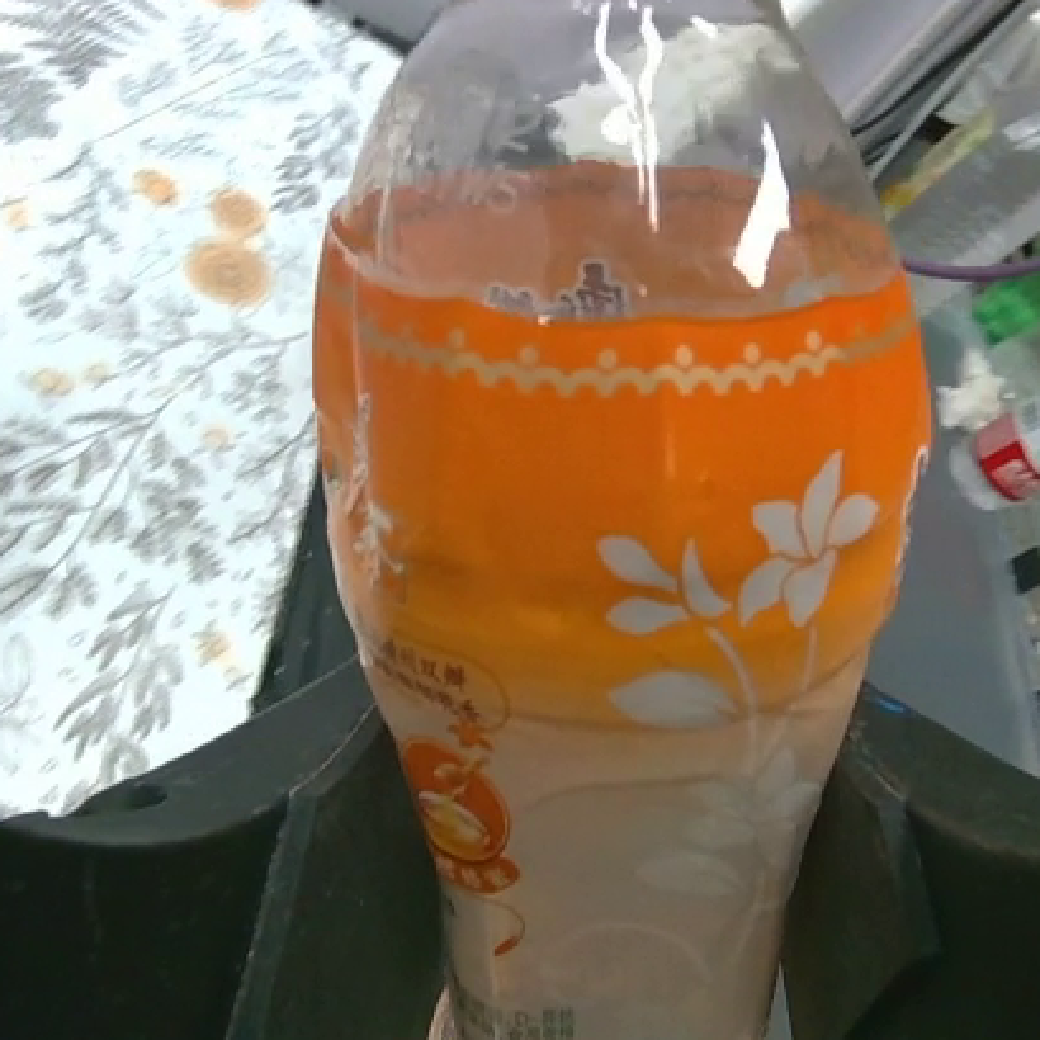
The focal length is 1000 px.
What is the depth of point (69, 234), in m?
0.446
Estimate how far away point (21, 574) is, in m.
0.368
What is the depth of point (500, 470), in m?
0.069
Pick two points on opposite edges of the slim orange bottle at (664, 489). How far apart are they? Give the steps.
Physical size ~ 4.7 cm
Edges: (328, 489), (911, 489)
Size in the image = 911 - 328 = 583 px
